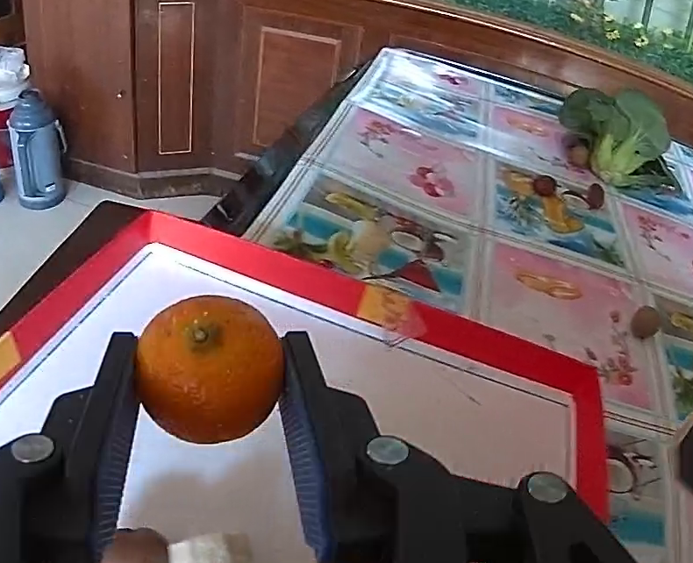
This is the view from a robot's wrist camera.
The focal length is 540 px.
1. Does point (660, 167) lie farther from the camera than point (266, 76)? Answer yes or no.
no
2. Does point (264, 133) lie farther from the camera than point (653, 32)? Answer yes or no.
yes
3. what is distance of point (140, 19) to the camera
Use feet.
4.1ft or so.
